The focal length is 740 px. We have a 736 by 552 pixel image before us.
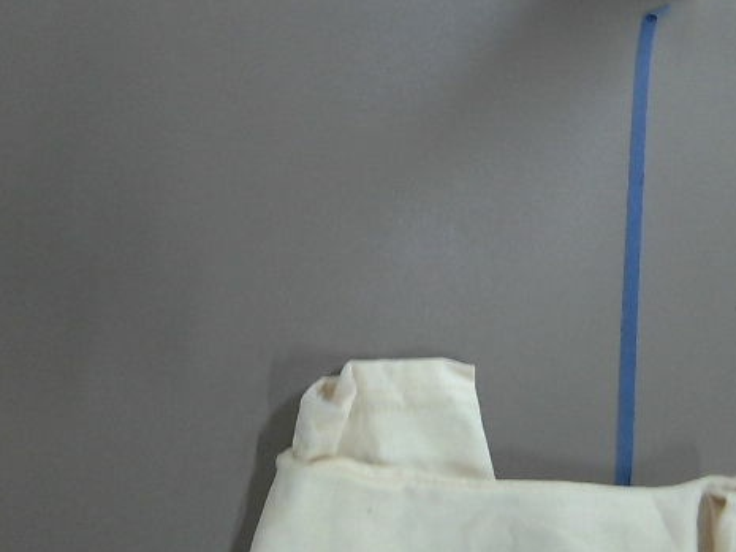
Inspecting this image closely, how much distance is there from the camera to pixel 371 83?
32.8 centimetres

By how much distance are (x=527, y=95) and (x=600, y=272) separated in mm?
95

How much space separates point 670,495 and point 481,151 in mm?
182

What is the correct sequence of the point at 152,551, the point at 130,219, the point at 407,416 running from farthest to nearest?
the point at 407,416
the point at 130,219
the point at 152,551

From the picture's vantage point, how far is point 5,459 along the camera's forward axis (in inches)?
9.44

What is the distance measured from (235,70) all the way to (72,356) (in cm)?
13.1

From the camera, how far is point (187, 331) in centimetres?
27.1

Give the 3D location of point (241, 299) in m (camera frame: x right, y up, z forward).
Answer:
(-0.048, -0.009, 0.282)

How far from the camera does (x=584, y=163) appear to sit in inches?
14.43

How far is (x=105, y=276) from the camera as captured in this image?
0.265 metres

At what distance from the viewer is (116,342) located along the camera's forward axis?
10.27 inches

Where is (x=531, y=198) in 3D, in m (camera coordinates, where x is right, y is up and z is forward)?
(0.078, 0.037, 0.348)

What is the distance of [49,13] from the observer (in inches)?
10.97

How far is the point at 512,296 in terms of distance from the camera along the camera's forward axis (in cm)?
33.1

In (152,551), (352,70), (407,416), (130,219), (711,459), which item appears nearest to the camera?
(152,551)

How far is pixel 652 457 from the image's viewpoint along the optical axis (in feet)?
1.116

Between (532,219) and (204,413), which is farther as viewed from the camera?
(532,219)

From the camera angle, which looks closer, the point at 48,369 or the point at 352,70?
the point at 48,369

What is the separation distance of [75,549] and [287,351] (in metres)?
0.097

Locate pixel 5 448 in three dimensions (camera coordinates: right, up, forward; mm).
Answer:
(-116, -55, 240)

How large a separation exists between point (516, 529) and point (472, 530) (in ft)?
0.067

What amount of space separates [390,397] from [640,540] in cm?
13.4
